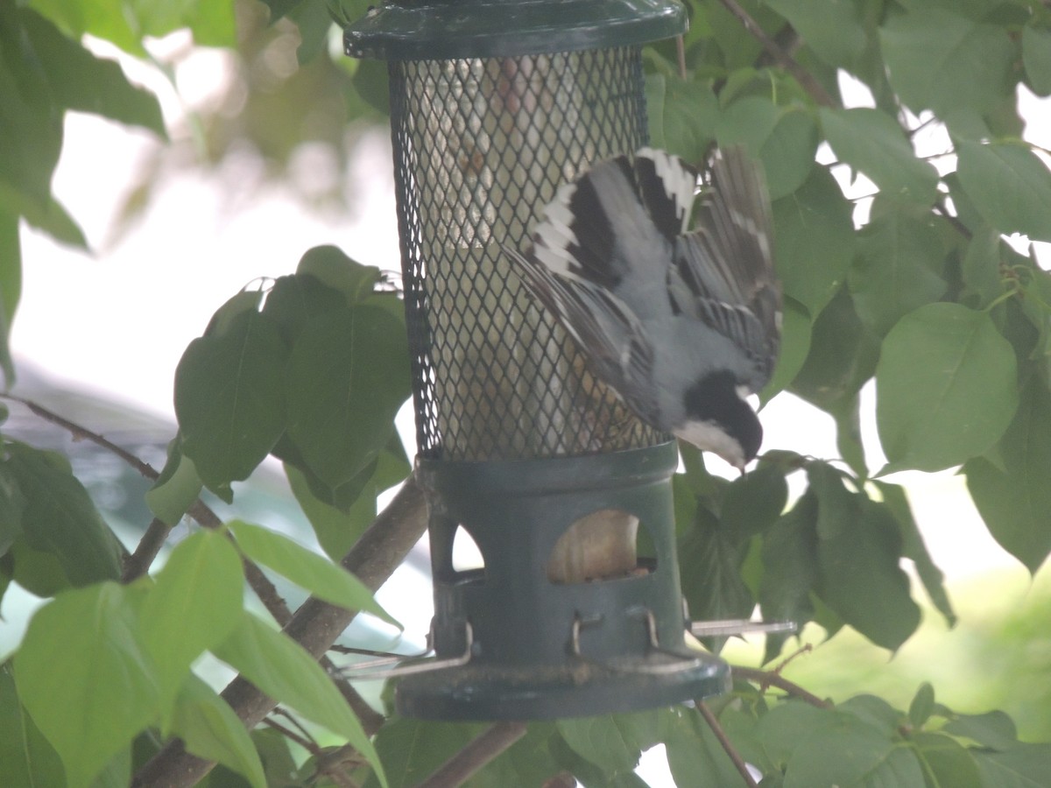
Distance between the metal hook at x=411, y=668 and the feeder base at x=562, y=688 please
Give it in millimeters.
~63 mm.
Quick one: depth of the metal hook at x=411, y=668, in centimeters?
~85.5 cm.
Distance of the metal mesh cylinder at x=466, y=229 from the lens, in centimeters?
~91.5 cm.
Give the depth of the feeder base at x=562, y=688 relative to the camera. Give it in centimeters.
~84.8 cm.
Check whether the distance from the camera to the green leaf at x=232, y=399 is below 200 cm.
Yep.
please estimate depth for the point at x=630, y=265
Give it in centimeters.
~86.1 cm.
